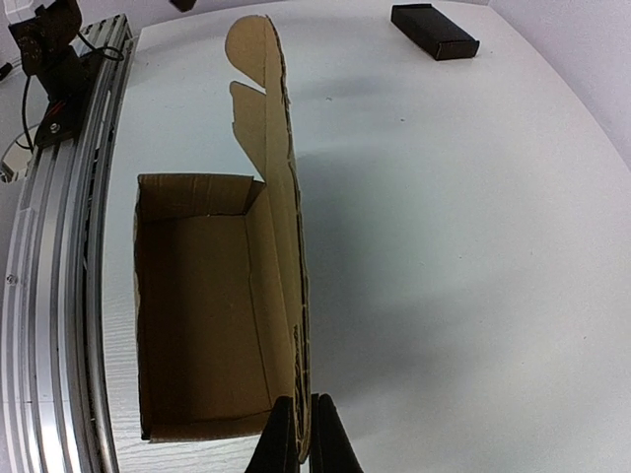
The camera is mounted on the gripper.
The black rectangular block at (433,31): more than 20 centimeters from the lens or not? yes
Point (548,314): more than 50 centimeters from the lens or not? no
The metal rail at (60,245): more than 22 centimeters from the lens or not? yes
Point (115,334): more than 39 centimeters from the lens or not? no
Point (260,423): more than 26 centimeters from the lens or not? no
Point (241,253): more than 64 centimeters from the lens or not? no
